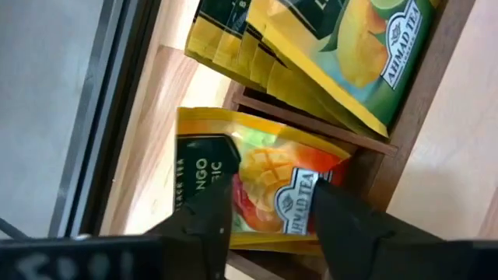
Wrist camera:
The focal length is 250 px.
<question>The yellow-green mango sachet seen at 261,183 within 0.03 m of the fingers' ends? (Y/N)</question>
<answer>Y</answer>
